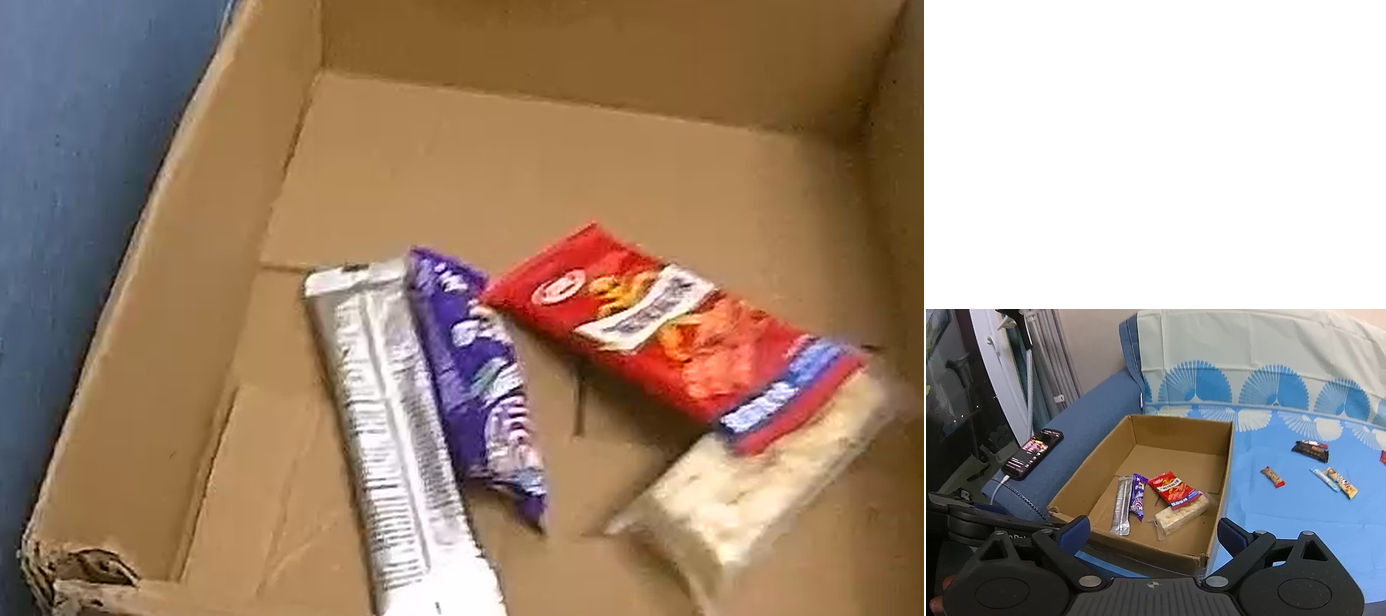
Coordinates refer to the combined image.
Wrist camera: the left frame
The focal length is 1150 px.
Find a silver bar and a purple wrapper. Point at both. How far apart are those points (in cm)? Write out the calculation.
Silver bar: at (402, 442), depth ≈ 39.7 cm
Purple wrapper: at (480, 388), depth ≈ 39.5 cm
Gap in the image plane ≈ 3.3 cm
Depth gap = 39.7 − 39.5 = 0.2 cm
Distance = √(gap in the image plane² + depth gap²) = √(3.3² + 0.2²) = 3.3 cm
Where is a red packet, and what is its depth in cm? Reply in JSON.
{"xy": [664, 321], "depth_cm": 41.3}
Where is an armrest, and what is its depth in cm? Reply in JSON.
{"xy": [25, 33], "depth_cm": 38.0}
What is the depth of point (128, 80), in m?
0.42
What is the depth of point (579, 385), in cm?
42.9
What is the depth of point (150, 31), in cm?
43.6
